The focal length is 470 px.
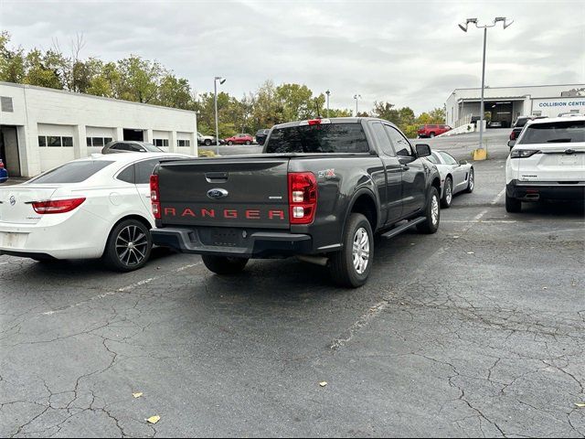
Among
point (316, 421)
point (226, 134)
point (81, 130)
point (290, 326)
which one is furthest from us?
point (226, 134)

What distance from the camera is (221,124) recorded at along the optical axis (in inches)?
2808

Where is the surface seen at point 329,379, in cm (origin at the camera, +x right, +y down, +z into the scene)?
(26, 113, 335)

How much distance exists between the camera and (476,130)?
55.4 metres

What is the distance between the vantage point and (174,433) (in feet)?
9.14

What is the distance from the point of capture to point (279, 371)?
3.49 meters

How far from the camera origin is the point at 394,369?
3.46 meters

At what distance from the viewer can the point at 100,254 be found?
6.14 metres

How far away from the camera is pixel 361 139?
610 centimetres

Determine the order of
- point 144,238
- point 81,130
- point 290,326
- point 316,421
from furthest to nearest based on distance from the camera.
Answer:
point 81,130
point 144,238
point 290,326
point 316,421

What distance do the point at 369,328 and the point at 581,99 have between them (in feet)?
206

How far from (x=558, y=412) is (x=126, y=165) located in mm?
5826

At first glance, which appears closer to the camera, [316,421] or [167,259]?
[316,421]

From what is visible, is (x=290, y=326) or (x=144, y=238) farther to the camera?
(x=144, y=238)

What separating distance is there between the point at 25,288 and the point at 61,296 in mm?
724

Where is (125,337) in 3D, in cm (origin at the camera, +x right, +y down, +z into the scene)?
(-149, 105, 425)

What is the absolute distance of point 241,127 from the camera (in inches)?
3118

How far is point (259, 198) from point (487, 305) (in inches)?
98.0

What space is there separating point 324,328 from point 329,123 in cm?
302

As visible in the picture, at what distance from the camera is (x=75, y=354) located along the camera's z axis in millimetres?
3912

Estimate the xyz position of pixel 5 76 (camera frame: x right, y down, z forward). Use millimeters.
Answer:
(-28873, -14413, 47844)

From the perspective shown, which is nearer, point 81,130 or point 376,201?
point 376,201

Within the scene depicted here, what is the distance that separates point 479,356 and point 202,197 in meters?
2.93
